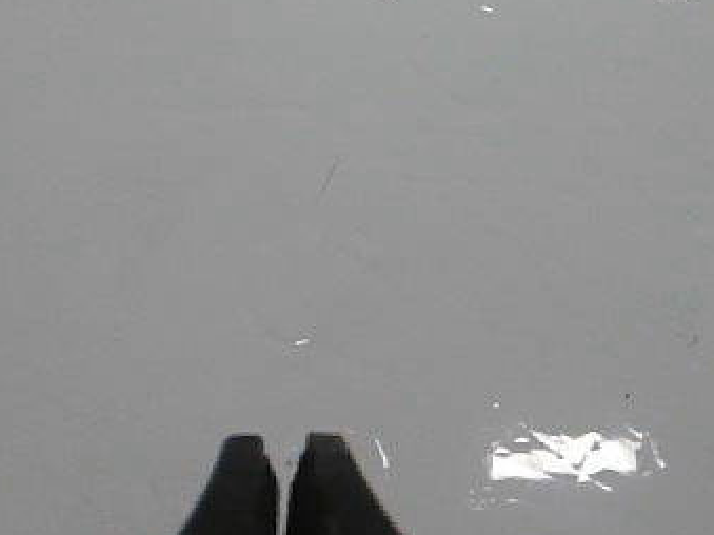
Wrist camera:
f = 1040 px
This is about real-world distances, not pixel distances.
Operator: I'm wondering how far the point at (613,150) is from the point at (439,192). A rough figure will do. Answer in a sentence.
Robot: The direct distance between the point at (439,192) and the point at (613,150) works out to 5 centimetres.
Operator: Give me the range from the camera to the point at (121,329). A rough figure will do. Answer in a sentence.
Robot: The camera's distance to the point at (121,329) comes out to 27 centimetres.
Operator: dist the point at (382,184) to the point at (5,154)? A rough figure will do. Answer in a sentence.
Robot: The distance separating the point at (382,184) and the point at (5,154) is roughly 11 centimetres.
